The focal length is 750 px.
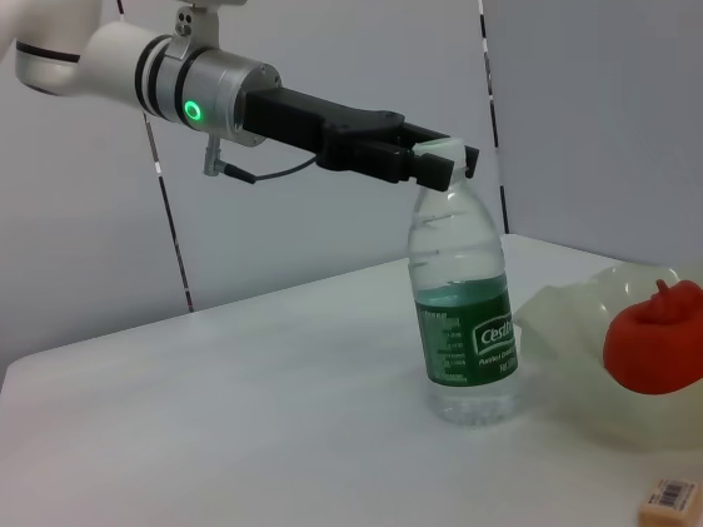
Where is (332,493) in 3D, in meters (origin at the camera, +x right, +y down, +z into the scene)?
(-0.011, 0.131, 0.433)

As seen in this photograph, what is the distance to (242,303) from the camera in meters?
0.851

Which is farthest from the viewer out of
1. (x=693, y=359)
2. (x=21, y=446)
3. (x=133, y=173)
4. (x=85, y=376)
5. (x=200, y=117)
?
(x=133, y=173)

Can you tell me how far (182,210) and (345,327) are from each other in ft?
0.858

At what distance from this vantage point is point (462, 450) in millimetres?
455

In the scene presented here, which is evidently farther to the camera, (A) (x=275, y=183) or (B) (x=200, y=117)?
(A) (x=275, y=183)

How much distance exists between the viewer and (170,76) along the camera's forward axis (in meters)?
0.497

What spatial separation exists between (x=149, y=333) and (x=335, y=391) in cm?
30.5

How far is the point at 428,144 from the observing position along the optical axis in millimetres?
450

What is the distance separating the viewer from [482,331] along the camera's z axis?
18.04 inches

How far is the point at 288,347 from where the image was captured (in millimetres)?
686

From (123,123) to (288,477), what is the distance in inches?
19.67

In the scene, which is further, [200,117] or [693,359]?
[200,117]

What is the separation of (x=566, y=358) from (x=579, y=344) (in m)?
0.072

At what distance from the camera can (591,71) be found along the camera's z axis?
743 millimetres

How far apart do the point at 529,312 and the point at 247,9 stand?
19.72 inches

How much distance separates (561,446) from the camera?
0.441m

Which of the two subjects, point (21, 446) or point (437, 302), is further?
point (21, 446)

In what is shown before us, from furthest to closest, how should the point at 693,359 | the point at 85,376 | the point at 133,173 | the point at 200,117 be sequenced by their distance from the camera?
the point at 133,173 > the point at 85,376 > the point at 200,117 > the point at 693,359

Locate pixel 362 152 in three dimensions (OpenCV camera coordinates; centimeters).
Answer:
(0.6, -6.7, 45.6)

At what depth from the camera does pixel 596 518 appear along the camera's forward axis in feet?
1.215

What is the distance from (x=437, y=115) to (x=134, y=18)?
1.168ft

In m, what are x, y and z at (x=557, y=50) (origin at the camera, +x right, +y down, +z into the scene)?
(0.213, -0.220, 0.784)
